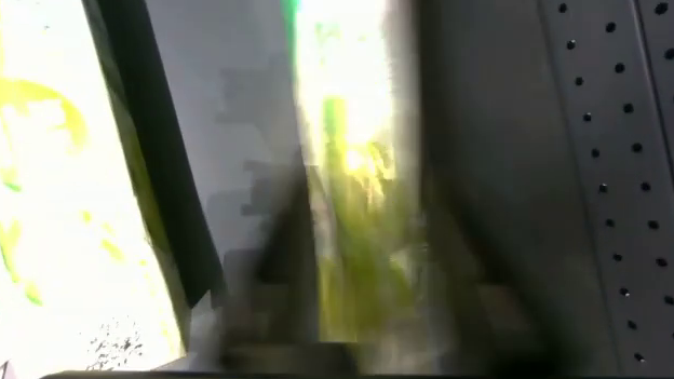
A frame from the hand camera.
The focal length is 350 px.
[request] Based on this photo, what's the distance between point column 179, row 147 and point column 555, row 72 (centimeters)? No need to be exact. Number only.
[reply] 24
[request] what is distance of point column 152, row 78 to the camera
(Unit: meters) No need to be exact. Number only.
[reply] 0.15
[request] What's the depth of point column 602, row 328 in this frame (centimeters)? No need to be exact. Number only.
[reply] 25
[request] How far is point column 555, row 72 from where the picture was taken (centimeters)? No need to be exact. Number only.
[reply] 24
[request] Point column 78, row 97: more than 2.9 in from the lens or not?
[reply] yes
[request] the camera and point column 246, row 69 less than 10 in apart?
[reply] yes
